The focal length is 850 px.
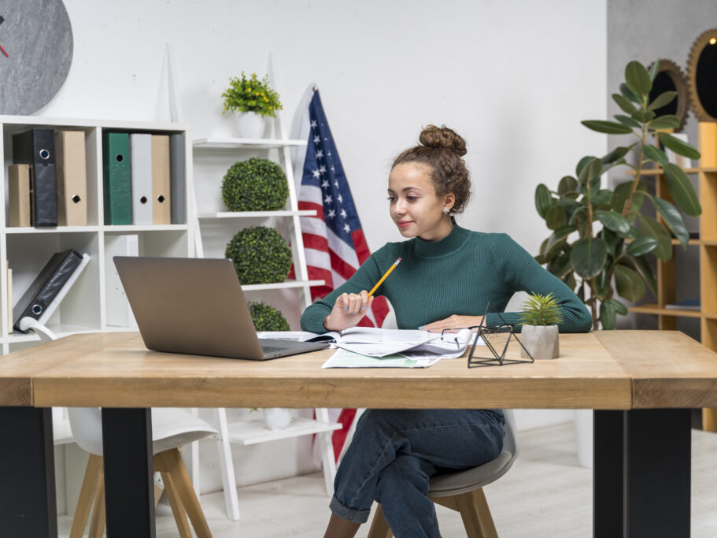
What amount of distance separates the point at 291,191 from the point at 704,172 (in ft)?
6.81

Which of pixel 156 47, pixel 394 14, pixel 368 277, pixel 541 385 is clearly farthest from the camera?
pixel 394 14

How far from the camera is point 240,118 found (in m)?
3.21

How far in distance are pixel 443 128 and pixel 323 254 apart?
1.24 meters

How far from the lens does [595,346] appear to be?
5.49 ft

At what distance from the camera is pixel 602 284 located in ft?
12.5

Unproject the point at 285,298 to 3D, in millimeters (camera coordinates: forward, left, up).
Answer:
(3496, 301, -123)

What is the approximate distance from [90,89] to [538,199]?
1989 mm

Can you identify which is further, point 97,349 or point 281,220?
point 281,220

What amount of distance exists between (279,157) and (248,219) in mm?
283

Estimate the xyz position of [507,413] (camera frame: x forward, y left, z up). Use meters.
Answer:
(2.09, -0.37, -0.36)

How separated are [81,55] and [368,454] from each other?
1.99 metres

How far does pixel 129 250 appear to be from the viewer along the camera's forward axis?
2.80 metres

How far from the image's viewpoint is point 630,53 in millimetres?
4620

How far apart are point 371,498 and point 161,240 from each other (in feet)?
5.36

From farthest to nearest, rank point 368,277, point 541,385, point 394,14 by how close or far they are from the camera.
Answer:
point 394,14 > point 368,277 > point 541,385

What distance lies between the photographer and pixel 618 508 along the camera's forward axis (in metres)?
1.92

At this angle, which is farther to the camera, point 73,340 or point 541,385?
point 73,340

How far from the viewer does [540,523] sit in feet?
9.49

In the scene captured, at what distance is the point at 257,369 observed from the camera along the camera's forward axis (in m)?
1.46

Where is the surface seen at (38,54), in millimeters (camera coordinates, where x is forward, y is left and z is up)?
(2917, 1097, 735)

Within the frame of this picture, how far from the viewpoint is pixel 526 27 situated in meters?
4.27

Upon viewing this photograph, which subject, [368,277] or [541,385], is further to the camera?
[368,277]
